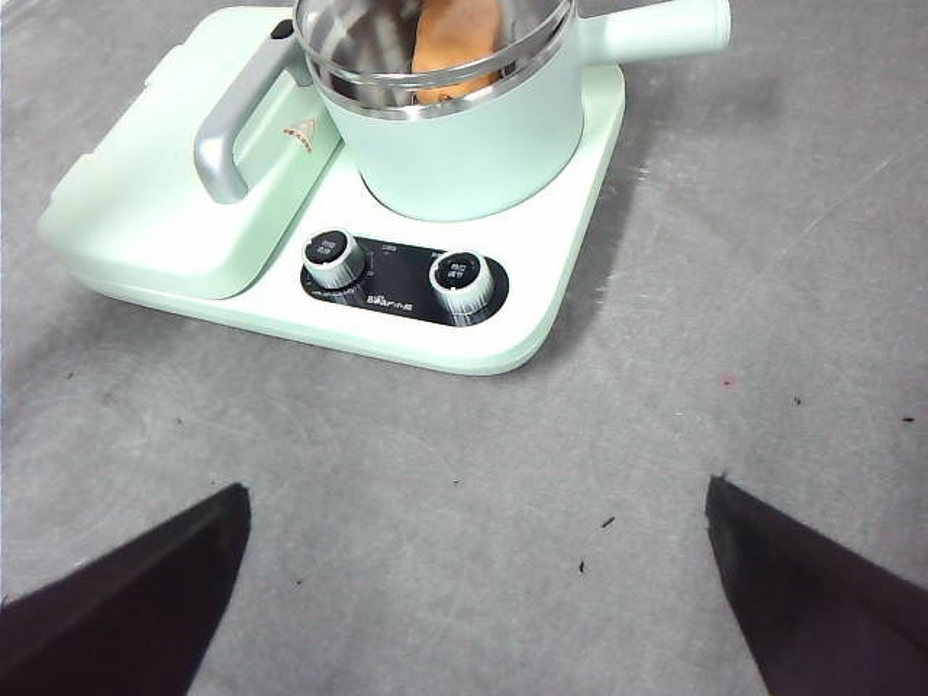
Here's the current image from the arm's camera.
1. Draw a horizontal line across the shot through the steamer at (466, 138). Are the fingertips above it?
No.
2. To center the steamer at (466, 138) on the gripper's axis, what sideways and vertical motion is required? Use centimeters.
Left 0.5 cm, up 4.9 cm.
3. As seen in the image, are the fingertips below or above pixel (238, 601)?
Above.
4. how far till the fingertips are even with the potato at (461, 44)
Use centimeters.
29.8 cm.
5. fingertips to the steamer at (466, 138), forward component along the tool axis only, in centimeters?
26.3 cm.
